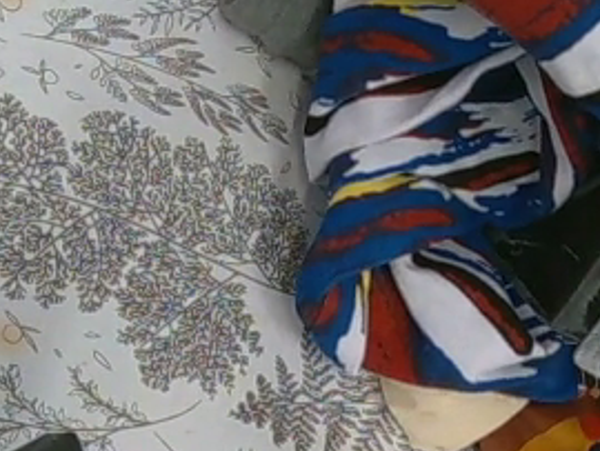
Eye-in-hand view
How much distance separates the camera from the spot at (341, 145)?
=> About 35 cm.
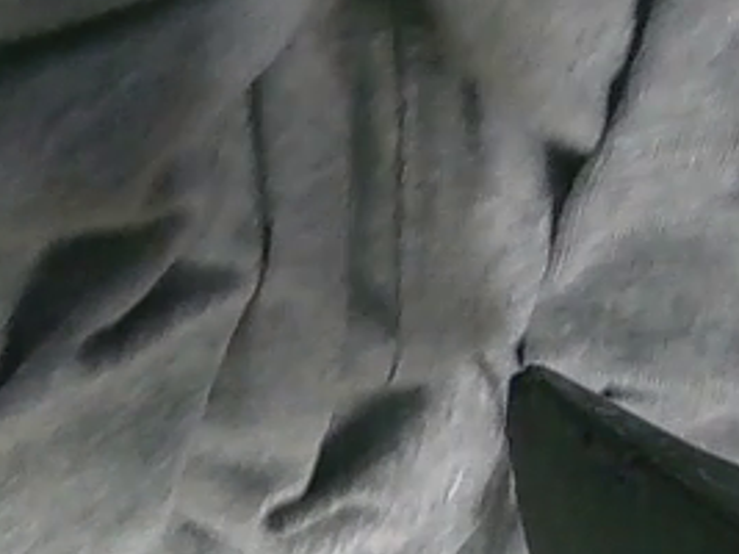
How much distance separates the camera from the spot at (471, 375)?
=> About 16 cm.
